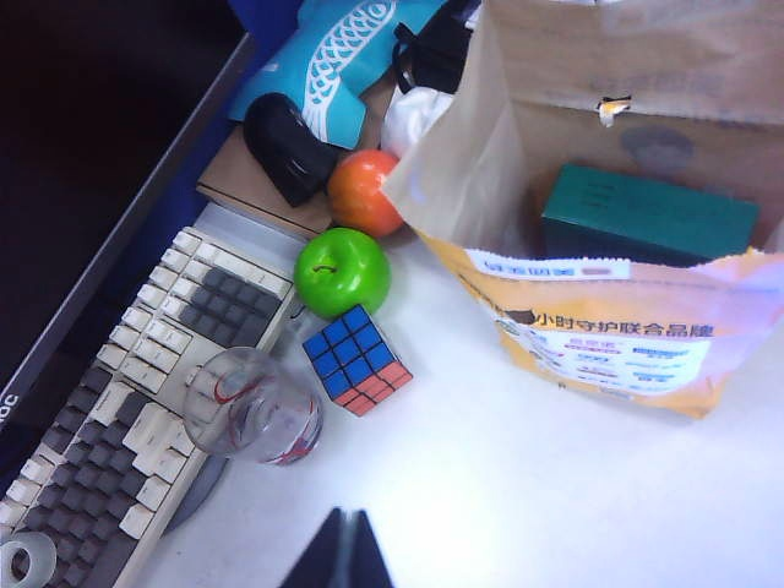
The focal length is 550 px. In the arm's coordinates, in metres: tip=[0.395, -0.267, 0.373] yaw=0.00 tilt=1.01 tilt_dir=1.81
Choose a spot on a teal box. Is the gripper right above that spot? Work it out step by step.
Teal box: at (649, 214)
Spot straight below the gripper: (560, 565)
Gap right in the picture ≈ 0.082 m
Gap up in the picture ≈ 0.171 m
Picture right, in the arm's axes = (cos(yaw), sin(yaw)) = (cos(0.00), sin(0.00)) = (1.000, 0.000)
Picture up, in the arm's axes = (-sin(yaw), cos(yaw)) = (0.000, 1.000)
Move = gap right × picture right + gap up × picture up = 0.082 × (1.000, 0.000) + 0.171 × (0.000, 1.000) = (0.082, 0.171) m
New position = tip + move = (0.395, -0.267) + (0.082, 0.171) = (0.477, -0.096) m
Length of the move = √(0.082² + 0.171²) = 0.190 m
Lined up (within 0.02 m)? 0.190 ≥ 0.02, so no
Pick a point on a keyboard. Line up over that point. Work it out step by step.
Keyboard: at (134, 406)
Spot straight below the gripper: (560, 565)
Gap right in the picture ≈ -0.332 m
Gap up in the picture ≈ 0.117 m
Picture right, in the arm's axes = (cos(yaw), sin(yaw)) = (cos(0.00), sin(0.00)) = (1.000, 0.000)
Picture up, in the arm's axes = (-sin(yaw), cos(yaw)) = (0.000, 1.000)
Move = gap right × picture right + gap up × picture up = -0.332 × (1.000, 0.000) + 0.117 × (0.000, 1.000) = (-0.332, 0.117) m
New position = tip + move = (0.395, -0.267) + (-0.332, 0.117) = (0.063, -0.150) m
Length of the move = √((-0.332)² + 0.117²) = 0.352 m
Lined up before moving (within 0.02 m)? 0.352 ≥ 0.02, so no
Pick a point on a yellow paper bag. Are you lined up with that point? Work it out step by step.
Yellow paper bag: at (611, 337)
Spot straight below the gripper: (560, 565)
Gap right in the picture ≈ 0.051 m
Gap up in the picture ≈ 0.087 m
Picture right, in the arm's axes = (cos(yaw), sin(yaw)) = (cos(0.00), sin(0.00)) = (1.000, 0.000)
Picture up, in the arm's axes = (-sin(yaw), cos(yaw)) = (0.000, 1.000)
Move = gap right × picture right + gap up × picture up = 0.051 × (1.000, 0.000) + 0.087 × (0.000, 1.000) = (0.051, 0.087) m
New position = tip + move = (0.395, -0.267) + (0.051, 0.087) = (0.446, -0.180) m
Length of the move = √(0.051² + 0.087²) = 0.101 m
Lined up (within 0.02 m)? 0.101 ≥ 0.02, so no
